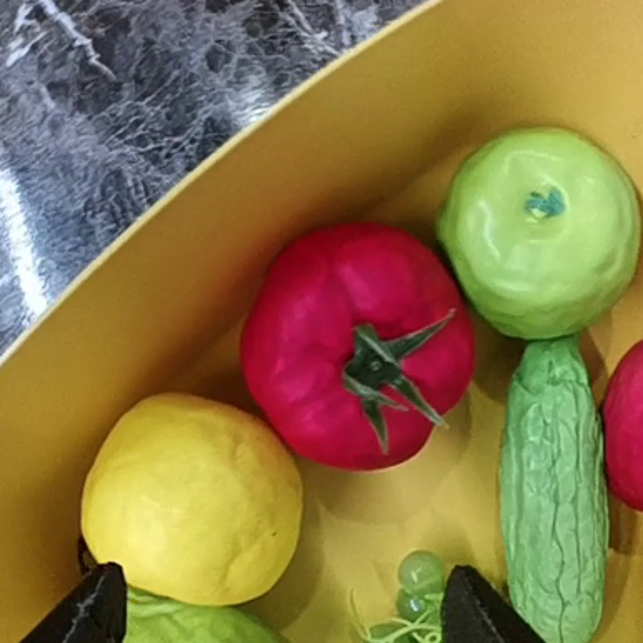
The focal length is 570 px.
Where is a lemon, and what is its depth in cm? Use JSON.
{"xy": [192, 490], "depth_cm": 16.0}
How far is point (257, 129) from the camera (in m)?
0.125
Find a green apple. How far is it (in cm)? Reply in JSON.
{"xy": [540, 224], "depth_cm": 16.2}
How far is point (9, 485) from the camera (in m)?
0.160
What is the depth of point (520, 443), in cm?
18.9
